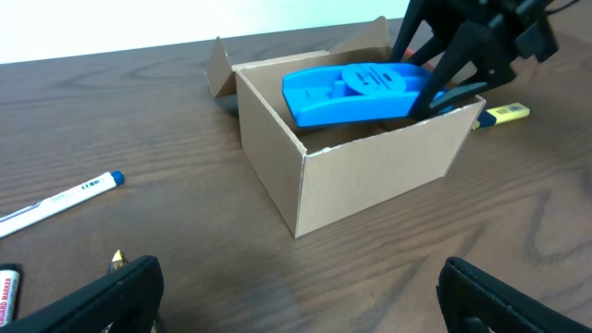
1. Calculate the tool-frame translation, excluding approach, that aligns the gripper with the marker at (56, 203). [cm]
21.5 centimeters left, 7.4 centimeters down
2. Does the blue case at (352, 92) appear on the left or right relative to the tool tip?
right
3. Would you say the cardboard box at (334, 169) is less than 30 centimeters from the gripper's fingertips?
yep
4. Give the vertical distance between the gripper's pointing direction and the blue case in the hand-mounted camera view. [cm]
2.2 centimeters up
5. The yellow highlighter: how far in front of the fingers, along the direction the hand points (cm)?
roughly 33.5 centimeters
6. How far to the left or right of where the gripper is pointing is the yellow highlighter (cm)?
28.3 centimeters right
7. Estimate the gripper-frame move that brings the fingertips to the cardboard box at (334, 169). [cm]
2.9 centimeters right, 3.2 centimeters down, 13.7 centimeters forward
